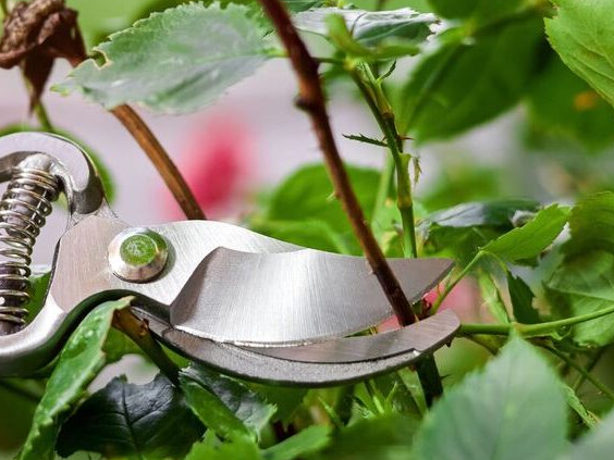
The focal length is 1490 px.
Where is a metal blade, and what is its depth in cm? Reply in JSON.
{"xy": [314, 353], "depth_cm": 34.7}
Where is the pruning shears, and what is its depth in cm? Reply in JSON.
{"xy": [88, 270], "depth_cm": 37.0}
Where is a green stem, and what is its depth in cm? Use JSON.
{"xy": [585, 318], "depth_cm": 34.3}
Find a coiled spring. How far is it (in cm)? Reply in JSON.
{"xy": [13, 247], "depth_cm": 36.8}
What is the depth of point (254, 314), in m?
0.350
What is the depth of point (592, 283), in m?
0.360
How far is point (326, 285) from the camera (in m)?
0.350
